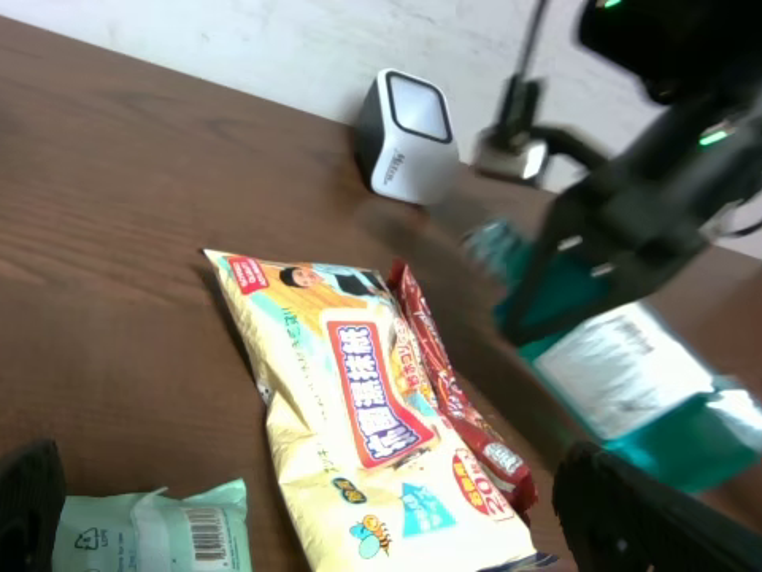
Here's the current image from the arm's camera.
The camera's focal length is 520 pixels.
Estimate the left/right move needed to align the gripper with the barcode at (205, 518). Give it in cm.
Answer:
4.0 centimetres to the left or so.
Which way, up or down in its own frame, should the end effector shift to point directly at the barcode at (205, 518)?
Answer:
To aim directly at the barcode at (205, 518), the end effector must shift, in its own frame, down.
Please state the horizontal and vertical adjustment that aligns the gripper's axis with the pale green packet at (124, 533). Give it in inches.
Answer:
It's 2.6 inches to the left and 3.7 inches down in the gripper's frame.
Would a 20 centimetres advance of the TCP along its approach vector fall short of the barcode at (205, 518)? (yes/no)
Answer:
no
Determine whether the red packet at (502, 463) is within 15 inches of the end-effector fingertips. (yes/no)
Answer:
yes
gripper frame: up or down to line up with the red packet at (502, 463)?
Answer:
In gripper coordinates, pointing straight at the red packet at (502, 463) requires the gripper to move down.
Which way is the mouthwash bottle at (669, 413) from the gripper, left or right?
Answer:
Confirmed: right.
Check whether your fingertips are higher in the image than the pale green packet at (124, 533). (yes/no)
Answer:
Yes.
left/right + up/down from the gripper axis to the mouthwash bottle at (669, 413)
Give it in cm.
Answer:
Aligning the claw with the mouthwash bottle at (669, 413) in the tool frame takes 17.9 centimetres to the right and 9.5 centimetres down.
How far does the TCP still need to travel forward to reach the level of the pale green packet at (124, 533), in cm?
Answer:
Something like 5.9 centimetres.
